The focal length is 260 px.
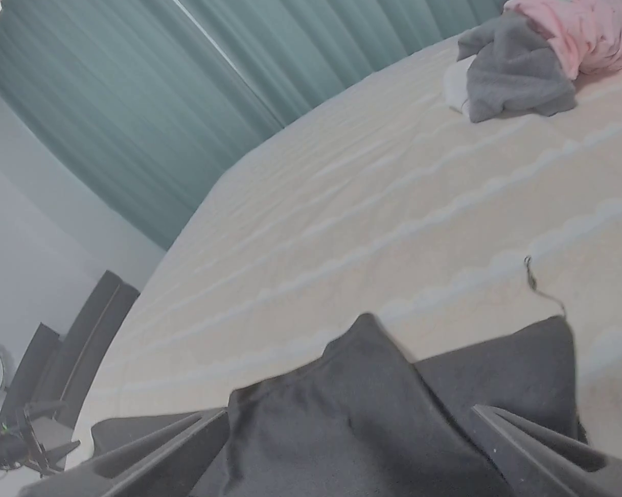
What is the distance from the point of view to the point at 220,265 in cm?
45.2

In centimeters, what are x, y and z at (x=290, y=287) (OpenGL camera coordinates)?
(-2.2, -4.0, -27.3)

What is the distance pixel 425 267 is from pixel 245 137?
1.610 metres

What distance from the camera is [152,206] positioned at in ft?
6.772

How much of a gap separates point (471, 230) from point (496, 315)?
0.247 ft

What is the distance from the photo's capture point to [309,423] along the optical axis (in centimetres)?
14.4

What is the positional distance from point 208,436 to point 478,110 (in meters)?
0.374

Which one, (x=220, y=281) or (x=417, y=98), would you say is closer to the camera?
(x=220, y=281)

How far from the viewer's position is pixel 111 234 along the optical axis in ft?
6.687

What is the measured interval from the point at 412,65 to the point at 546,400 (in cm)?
91.4

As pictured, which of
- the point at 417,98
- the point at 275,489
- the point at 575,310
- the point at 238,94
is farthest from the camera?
the point at 238,94

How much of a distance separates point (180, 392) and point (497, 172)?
40.6cm

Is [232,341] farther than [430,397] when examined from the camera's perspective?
Yes

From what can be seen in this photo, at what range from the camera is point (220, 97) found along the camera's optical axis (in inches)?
55.71

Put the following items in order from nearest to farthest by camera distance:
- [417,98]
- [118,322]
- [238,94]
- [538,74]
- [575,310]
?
[575,310] → [538,74] → [417,98] → [238,94] → [118,322]

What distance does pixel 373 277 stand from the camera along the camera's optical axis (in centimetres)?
20.8

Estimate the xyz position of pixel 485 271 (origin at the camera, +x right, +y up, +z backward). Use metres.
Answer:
(0.112, -0.013, -0.148)

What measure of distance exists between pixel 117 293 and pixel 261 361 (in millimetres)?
2333

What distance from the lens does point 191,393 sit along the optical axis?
10.10 inches

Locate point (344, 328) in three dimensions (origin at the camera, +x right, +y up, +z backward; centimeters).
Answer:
(2.4, -6.0, -19.1)

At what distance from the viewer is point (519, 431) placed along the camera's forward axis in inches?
2.00

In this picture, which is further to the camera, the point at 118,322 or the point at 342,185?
the point at 118,322

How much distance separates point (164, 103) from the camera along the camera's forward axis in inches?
58.26
